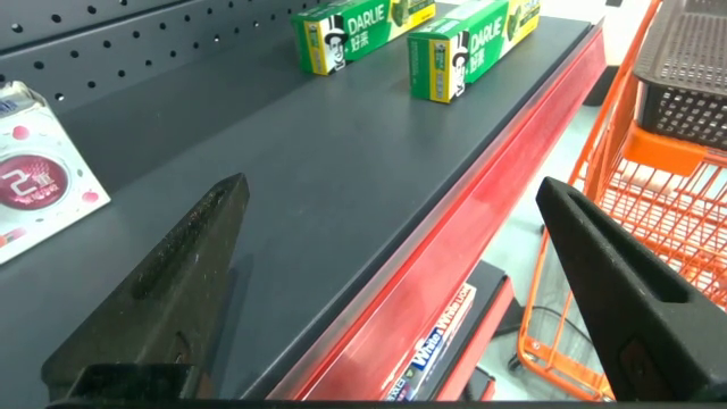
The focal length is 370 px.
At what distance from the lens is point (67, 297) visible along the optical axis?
151mm

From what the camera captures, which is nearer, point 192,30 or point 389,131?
point 389,131

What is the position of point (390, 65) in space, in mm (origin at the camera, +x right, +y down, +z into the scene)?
(21, -113, 291)

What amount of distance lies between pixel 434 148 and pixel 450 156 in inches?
0.44

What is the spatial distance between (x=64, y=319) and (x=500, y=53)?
1.047ft

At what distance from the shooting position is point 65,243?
0.17m

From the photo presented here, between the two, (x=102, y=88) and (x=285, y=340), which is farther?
(x=102, y=88)

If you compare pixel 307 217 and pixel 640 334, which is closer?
pixel 640 334

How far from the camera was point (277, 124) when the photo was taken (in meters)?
0.24

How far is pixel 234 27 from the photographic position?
36.6 cm

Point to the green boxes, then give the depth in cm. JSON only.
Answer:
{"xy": [456, 46], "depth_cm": 23.4}

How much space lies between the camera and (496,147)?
222 mm

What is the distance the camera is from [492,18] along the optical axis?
264 millimetres

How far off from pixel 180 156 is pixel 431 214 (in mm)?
148

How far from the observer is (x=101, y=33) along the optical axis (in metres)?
0.28

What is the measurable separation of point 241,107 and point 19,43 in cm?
16.1

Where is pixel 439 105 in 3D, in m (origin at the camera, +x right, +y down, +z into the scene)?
(0.051, -0.070, 0.250)

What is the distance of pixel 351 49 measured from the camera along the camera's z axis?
0.998 ft
